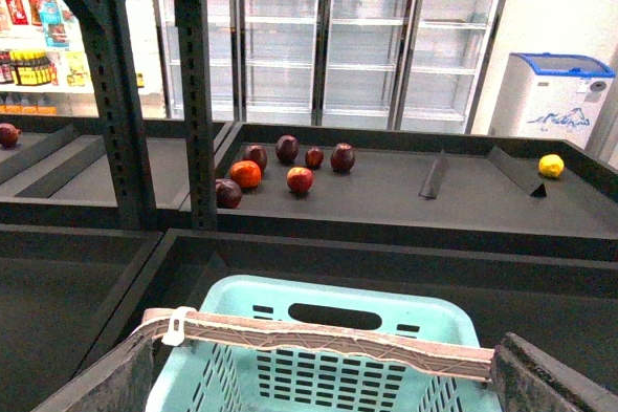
(1) As viewed from the wrist camera, by how much is the brownish latticed handle above or below the gripper's line in centimeters? Round it. Say it as you would aloud.
Solution: Down thirteen centimetres.
(2) Looking at this frame, should the TCP go left to align with the brownish latticed handle? (Y/N)
Solution: N.
